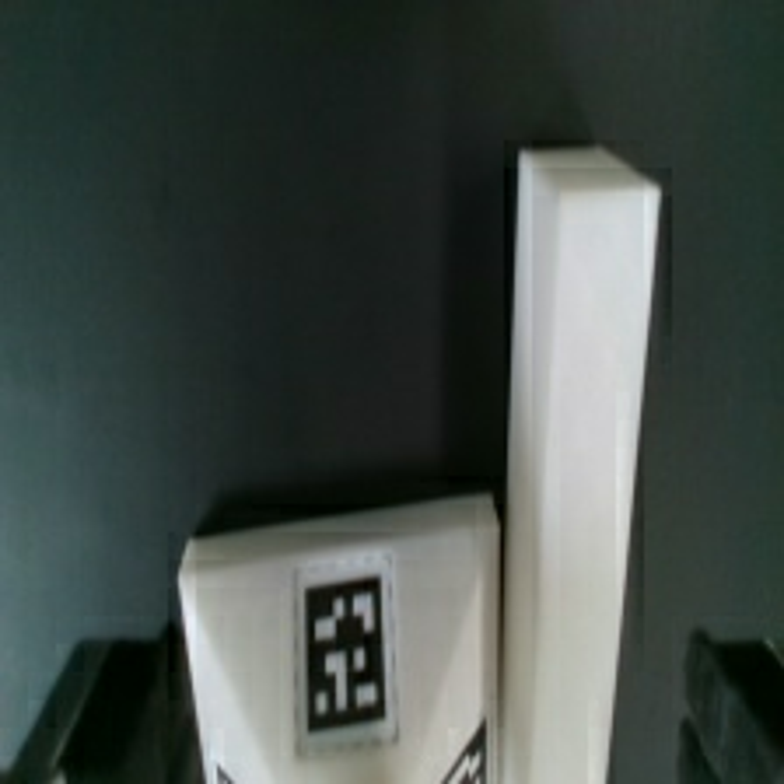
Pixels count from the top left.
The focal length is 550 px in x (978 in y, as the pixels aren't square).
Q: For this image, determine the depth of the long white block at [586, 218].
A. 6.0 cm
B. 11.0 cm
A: B
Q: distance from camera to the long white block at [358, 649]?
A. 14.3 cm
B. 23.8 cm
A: A
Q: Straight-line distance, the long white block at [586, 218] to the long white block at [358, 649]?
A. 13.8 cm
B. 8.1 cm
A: B
